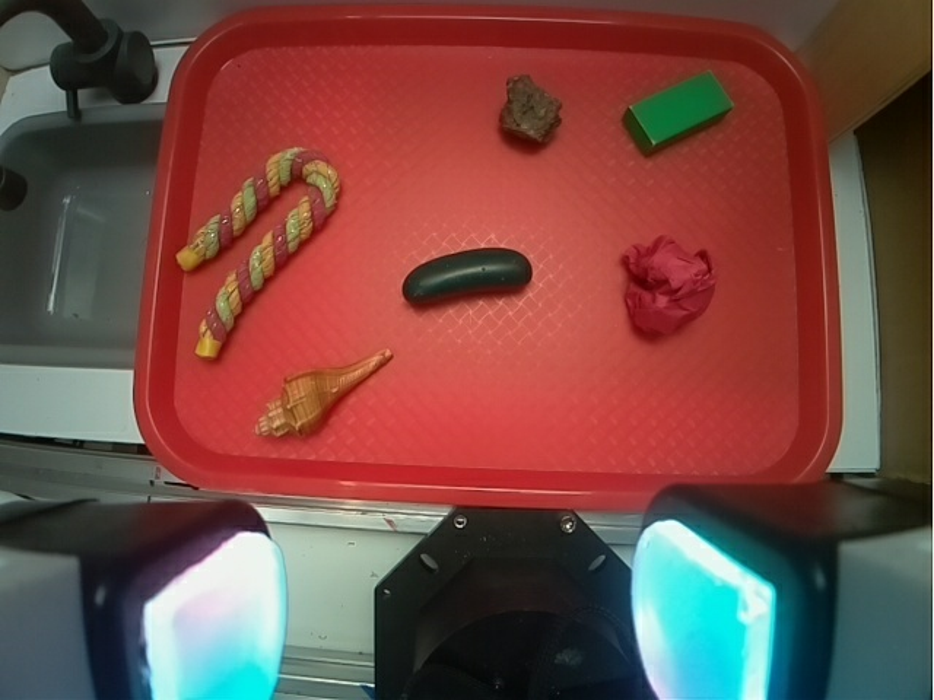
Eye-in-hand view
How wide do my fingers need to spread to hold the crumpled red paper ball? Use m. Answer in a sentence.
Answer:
The width of the crumpled red paper ball is 0.047 m.
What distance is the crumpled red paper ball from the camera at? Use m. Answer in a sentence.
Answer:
In this image, the depth of the crumpled red paper ball is roughly 0.254 m.
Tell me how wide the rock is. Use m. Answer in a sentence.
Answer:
The rock is roughly 0.034 m across.
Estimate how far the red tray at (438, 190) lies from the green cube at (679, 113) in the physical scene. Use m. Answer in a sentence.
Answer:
The distance from the green cube to the red tray is 0.155 m.
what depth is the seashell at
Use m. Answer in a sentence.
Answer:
The distance between the lens and the seashell is 0.267 m.
